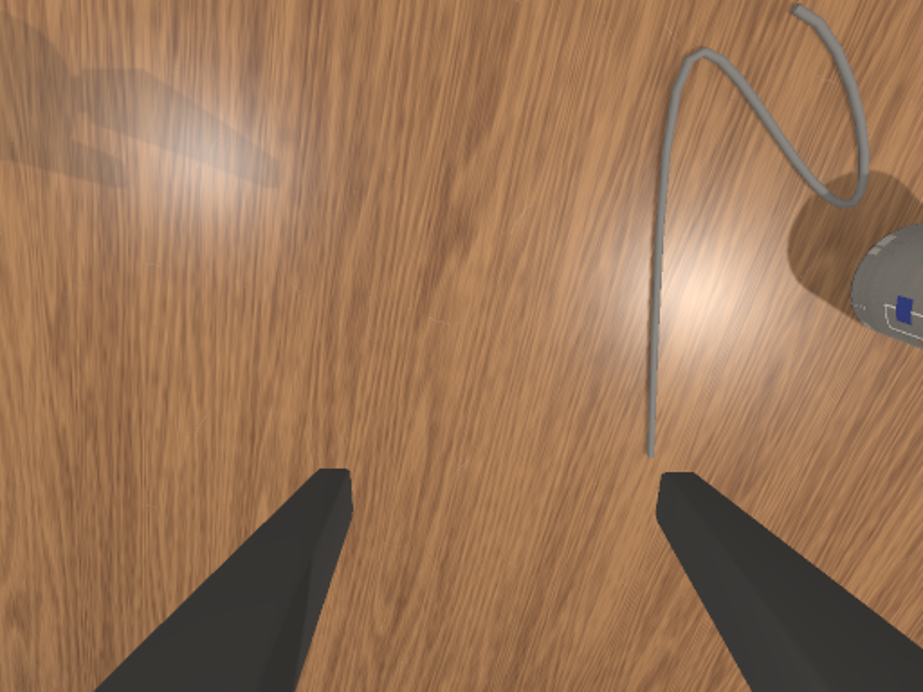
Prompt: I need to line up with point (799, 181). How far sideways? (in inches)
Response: Right by 7.8 in.

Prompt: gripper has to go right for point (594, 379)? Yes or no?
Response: Yes.

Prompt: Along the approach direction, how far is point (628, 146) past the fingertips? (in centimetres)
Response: Roughly 22.7 cm.

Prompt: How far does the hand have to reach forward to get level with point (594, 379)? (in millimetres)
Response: Roughly 230 mm.

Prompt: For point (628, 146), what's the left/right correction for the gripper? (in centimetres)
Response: Right by 9.0 cm.

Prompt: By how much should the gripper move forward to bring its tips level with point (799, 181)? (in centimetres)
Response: Roughly 22.9 cm.

